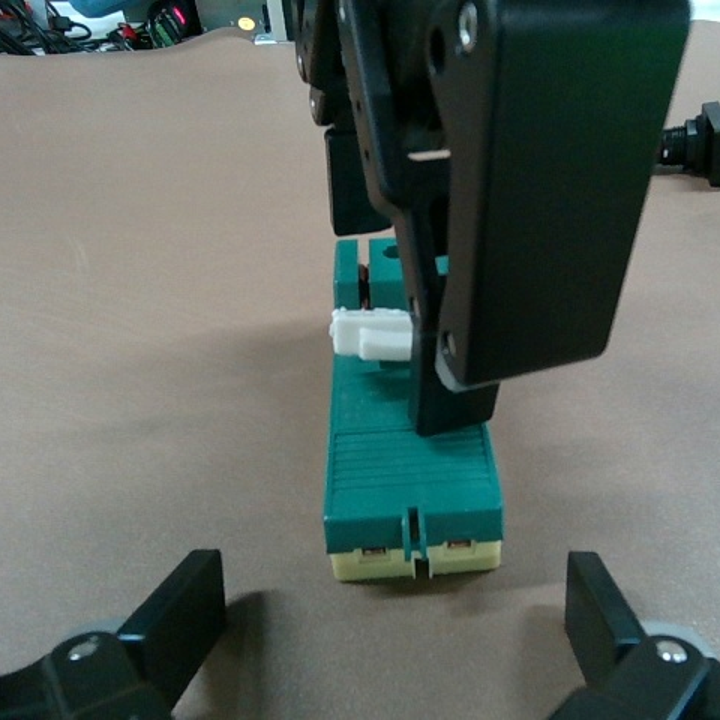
| the small white lever at (368, 333) vertical offset from gripper line, gripper frame | up by 0.07m |
| fingertip-to-cream strip at (371, 567) distance | 0.02m |
